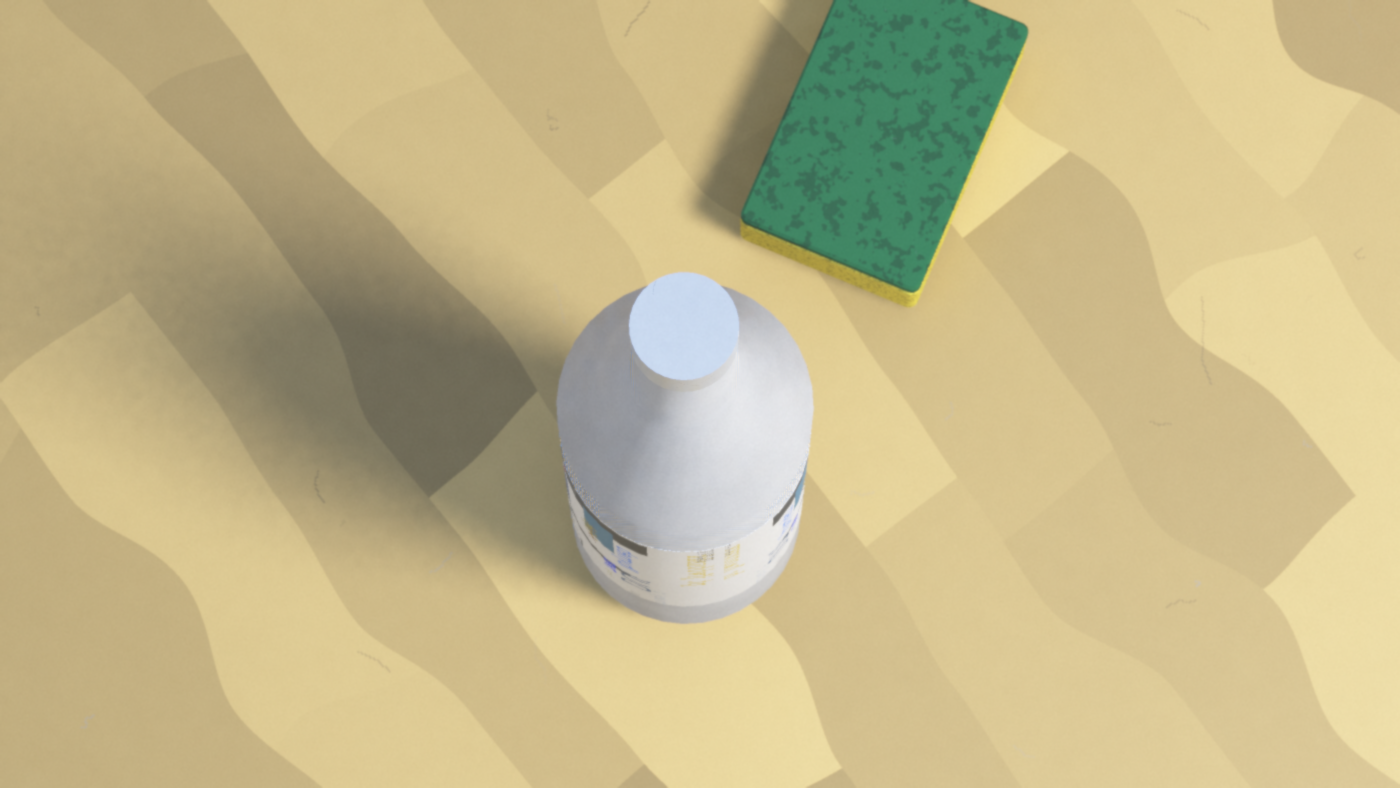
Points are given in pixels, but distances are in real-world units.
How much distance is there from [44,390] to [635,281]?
0.20 metres

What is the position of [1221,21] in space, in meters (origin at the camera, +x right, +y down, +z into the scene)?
(0.177, -0.126, 1.664)

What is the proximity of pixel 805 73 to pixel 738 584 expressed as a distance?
18.0cm

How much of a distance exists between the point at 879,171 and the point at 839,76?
0.04 meters

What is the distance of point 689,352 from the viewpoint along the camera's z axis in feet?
4.38

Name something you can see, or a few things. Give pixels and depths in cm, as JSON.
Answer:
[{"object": "bottle", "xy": [685, 448], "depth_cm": 140.5}]

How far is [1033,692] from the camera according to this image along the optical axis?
1620mm

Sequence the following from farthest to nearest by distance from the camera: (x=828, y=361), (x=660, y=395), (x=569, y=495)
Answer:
(x=828, y=361) → (x=569, y=495) → (x=660, y=395)

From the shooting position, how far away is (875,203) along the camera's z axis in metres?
1.62

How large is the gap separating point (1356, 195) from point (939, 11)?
15.5cm

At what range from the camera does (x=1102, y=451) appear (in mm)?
1635

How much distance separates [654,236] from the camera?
1.65 metres

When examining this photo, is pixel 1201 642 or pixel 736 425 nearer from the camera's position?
pixel 736 425

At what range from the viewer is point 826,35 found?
163.1 centimetres

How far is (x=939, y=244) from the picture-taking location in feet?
5.34

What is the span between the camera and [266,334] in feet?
5.39

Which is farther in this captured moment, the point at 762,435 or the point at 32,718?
the point at 32,718

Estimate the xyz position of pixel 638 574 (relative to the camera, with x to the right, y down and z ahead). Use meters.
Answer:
(-0.019, 0.057, 1.539)
